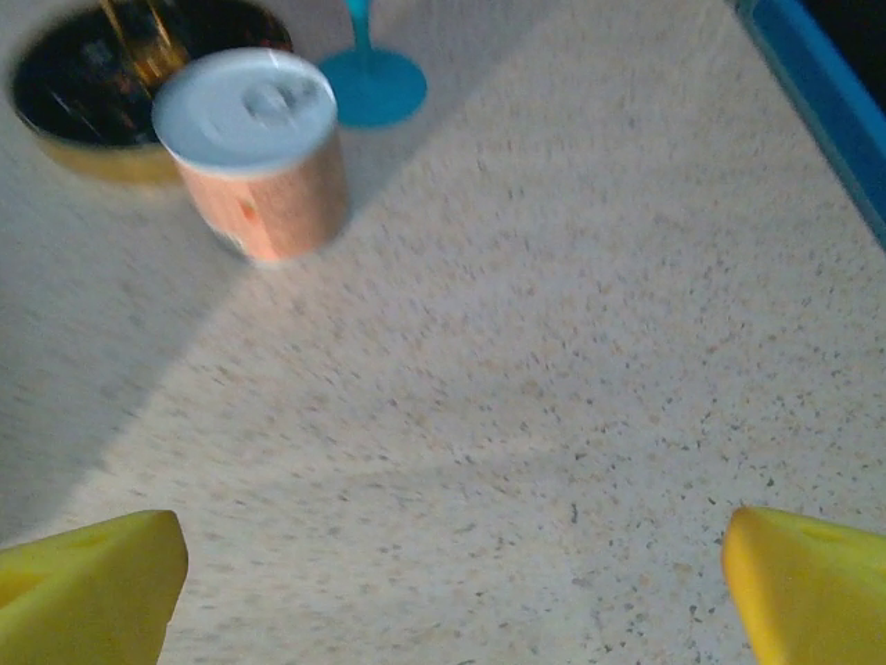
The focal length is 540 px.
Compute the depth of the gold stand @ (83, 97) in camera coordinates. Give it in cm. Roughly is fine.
The camera is 29cm from the gold stand @ (83, 97).
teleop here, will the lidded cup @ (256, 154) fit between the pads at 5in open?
Yes
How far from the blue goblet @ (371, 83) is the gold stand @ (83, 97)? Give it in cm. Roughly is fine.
~16cm
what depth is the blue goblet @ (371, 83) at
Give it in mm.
Estimated at 327mm.
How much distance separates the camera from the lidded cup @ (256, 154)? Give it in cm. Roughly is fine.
Looks like 22cm.
